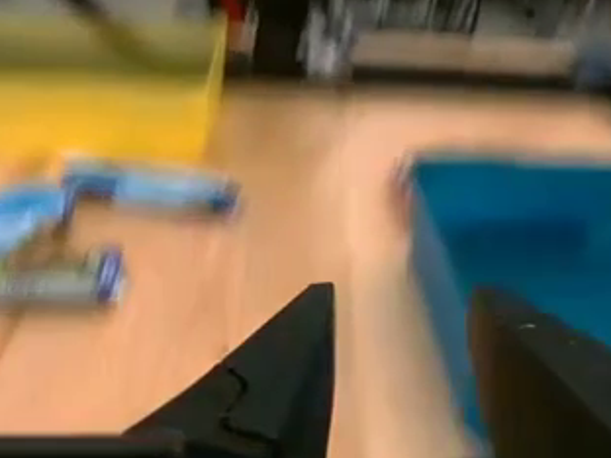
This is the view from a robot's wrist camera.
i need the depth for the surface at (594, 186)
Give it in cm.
42.5
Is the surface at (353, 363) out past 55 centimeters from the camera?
No
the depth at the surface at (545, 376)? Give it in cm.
7.5
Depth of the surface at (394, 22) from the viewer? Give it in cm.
228.7
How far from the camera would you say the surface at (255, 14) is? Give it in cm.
64.4
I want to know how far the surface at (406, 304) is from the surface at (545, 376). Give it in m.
0.315
